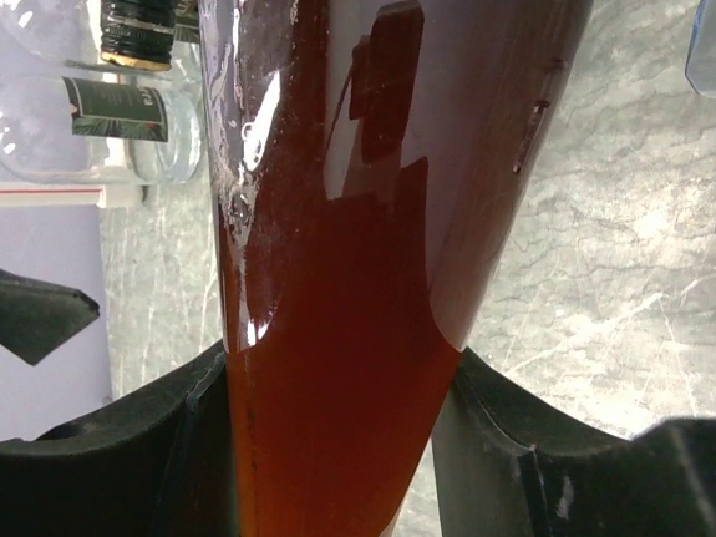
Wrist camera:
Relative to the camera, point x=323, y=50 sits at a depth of 70 millimeters.
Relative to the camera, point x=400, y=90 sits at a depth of 71 millimeters.
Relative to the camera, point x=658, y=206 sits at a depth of 217 millimeters.
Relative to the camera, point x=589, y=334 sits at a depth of 244 millimeters.
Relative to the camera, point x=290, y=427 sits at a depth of 95 millimeters.
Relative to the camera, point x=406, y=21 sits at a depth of 67 millimeters.
